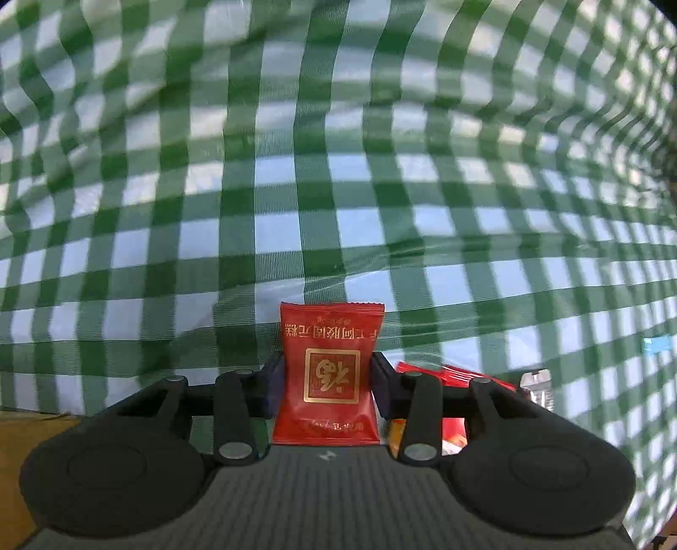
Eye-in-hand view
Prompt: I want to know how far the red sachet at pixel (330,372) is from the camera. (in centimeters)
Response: 14.3cm or so.

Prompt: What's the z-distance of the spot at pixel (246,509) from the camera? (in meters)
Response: It's 0.042m away.

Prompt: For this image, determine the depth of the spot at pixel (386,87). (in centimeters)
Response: 23.4cm, roughly.

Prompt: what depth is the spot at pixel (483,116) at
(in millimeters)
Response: Roughly 255mm.

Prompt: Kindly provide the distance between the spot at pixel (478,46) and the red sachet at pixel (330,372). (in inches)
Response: ~11.7in

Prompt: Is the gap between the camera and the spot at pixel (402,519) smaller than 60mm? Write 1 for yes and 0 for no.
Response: 1

